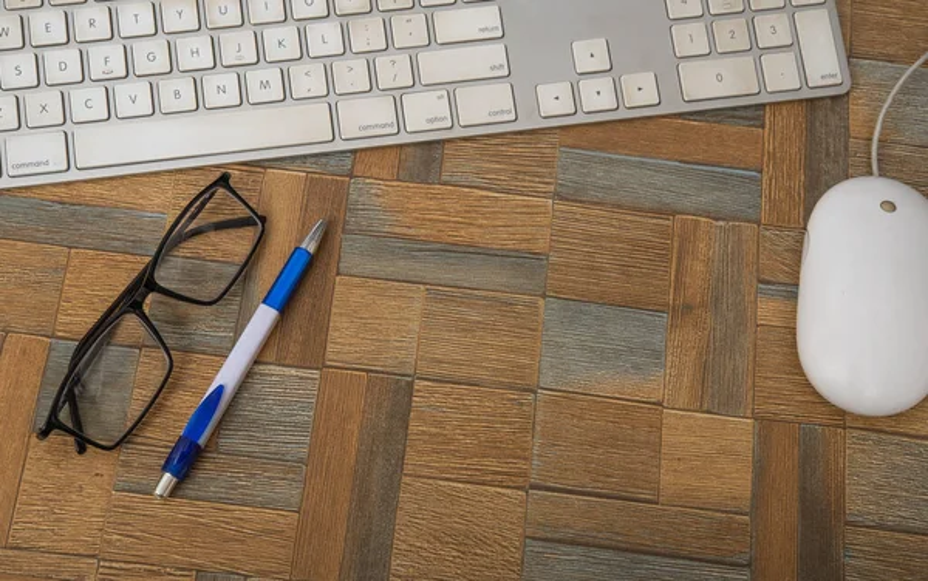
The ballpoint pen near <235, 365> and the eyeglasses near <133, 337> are 4.8 cm apart.
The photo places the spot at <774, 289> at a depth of 57.5 cm.
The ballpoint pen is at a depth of 55.3 cm.
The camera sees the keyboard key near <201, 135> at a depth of 58.0 cm.
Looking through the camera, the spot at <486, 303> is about 57.1 cm away.
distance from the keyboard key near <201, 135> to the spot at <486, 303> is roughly 14.6 cm
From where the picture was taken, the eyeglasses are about 56.2 cm away.
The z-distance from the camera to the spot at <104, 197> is 57.5 cm.
